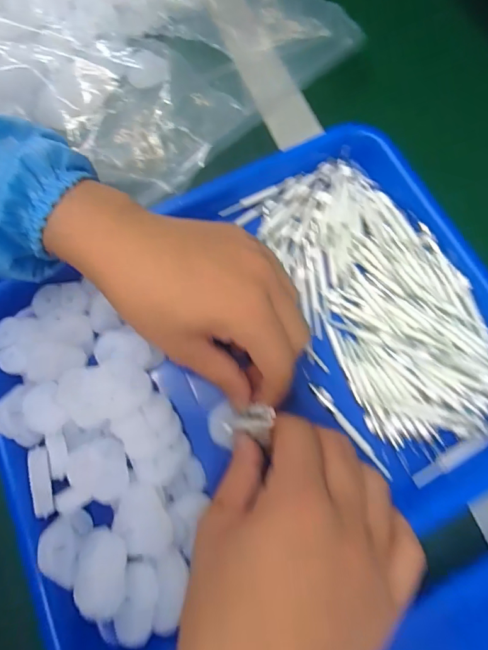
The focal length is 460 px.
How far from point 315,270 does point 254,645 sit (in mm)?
207

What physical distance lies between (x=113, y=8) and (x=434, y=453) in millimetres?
418

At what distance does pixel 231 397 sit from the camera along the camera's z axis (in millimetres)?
302

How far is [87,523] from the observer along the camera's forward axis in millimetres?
302

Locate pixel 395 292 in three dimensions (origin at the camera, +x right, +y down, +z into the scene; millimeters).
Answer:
(101, -27, 323)

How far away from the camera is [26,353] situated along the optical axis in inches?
11.98

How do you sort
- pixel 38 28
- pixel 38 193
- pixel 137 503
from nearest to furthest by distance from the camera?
pixel 38 193 < pixel 137 503 < pixel 38 28

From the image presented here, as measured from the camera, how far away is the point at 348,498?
0.243m

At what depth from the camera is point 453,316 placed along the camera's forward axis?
316 mm

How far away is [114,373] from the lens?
0.302m

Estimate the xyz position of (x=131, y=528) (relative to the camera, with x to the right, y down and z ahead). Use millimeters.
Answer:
(-66, 110, 290)

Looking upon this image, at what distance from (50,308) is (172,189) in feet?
0.390

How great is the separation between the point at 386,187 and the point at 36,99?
0.292 metres

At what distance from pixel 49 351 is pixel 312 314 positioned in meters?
0.177

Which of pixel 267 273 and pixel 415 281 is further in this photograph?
pixel 415 281

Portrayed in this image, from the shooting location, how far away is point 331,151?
1.111ft

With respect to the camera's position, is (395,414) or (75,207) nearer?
(75,207)

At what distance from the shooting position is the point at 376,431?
31.8cm

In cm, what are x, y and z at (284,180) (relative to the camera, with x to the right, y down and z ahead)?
(3.1, -11.4, 34.1)

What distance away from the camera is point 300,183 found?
13.39 inches

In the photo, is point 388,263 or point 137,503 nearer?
point 137,503

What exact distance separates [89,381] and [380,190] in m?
0.247

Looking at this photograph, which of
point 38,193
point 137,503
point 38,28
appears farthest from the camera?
point 38,28
